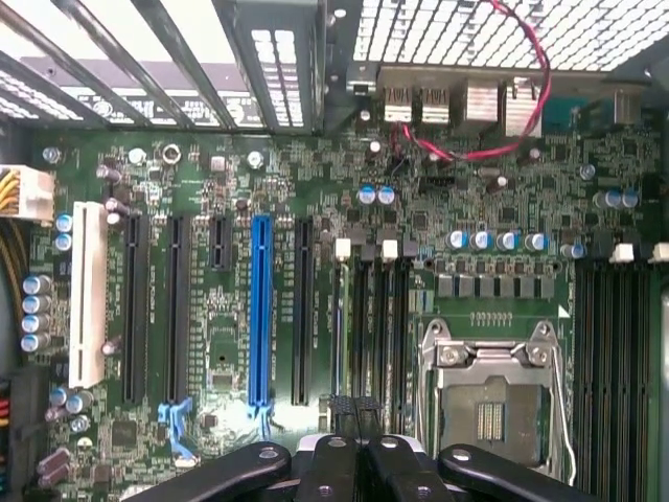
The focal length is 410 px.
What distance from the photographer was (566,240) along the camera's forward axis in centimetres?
21.1

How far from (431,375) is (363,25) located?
0.520 ft

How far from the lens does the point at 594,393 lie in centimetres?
20.9

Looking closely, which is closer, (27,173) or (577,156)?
(27,173)

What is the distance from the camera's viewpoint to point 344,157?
0.681 ft

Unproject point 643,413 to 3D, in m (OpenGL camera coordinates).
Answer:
(0.159, -0.081, -0.209)

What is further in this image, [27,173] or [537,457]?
[537,457]

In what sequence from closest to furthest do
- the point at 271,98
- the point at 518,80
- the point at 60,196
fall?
the point at 271,98 → the point at 518,80 → the point at 60,196

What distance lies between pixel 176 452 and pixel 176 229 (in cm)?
11.0

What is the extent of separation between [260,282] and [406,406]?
95 mm

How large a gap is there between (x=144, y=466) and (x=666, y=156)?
1.020 ft

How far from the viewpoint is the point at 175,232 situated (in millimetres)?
196

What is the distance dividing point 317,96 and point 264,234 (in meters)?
0.069

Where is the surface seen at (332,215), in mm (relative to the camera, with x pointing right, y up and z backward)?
(0, 20, -207)

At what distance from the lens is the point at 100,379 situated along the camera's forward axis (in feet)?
0.642

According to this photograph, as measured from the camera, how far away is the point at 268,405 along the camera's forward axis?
196 millimetres

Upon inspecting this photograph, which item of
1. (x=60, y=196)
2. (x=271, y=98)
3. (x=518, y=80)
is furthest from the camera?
(x=60, y=196)

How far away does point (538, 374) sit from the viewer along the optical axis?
202 millimetres

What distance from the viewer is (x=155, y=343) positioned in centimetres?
20.2

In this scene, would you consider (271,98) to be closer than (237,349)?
Yes

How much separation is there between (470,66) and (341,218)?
89 mm

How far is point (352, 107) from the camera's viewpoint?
20.4 cm

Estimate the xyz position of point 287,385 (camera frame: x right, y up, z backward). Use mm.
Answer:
(-23, -64, -205)
